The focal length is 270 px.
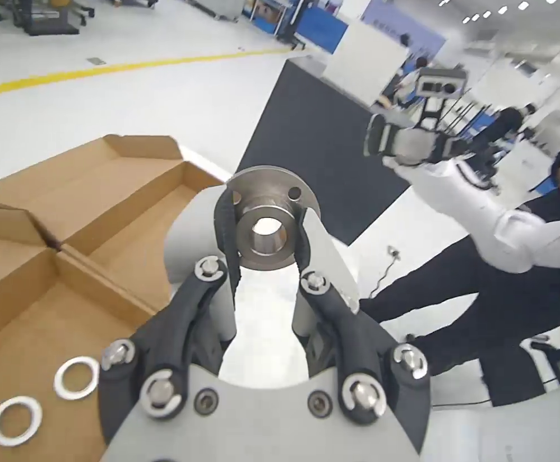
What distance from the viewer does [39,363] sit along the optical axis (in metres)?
0.306

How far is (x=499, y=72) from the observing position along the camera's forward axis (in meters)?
5.479

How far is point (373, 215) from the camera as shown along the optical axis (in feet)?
4.448

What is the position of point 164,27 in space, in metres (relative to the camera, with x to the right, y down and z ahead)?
(-1.622, -2.879, 3.430)

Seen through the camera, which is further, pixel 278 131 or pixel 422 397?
pixel 278 131

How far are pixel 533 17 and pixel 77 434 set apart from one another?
8.934 metres

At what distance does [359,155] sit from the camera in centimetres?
119.2

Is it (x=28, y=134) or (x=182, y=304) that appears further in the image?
(x=28, y=134)

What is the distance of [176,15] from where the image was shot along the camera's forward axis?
13.240 feet

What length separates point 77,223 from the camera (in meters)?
0.385

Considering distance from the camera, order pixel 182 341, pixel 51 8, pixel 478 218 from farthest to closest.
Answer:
pixel 51 8 > pixel 478 218 > pixel 182 341

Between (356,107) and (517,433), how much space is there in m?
1.071

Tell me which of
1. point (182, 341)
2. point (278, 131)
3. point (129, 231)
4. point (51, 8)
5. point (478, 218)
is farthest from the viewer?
point (51, 8)

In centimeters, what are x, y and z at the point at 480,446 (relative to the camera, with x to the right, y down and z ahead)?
(26.6, 28.7, 35.3)

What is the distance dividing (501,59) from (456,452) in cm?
804.5

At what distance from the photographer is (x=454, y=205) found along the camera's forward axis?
0.566 m

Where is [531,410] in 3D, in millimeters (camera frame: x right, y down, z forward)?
(330, 236, 344)

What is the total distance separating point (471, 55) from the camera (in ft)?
20.163

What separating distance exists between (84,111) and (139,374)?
2220 millimetres

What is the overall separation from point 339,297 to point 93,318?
1.358ft

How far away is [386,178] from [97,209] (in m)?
1.139

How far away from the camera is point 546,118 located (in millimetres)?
5035

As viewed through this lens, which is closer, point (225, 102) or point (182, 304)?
point (182, 304)
